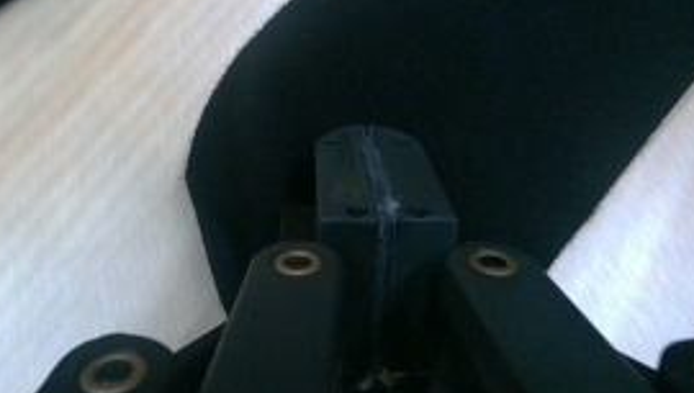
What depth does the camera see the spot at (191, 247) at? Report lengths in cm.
Approx. 10.7cm

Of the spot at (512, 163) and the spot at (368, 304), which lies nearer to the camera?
The spot at (368, 304)

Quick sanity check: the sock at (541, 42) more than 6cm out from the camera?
Yes

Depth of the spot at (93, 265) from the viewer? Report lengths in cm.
Approx. 10.9cm

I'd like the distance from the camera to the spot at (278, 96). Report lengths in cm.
Approx. 10.5cm

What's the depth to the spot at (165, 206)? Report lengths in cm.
Approx. 11.3cm

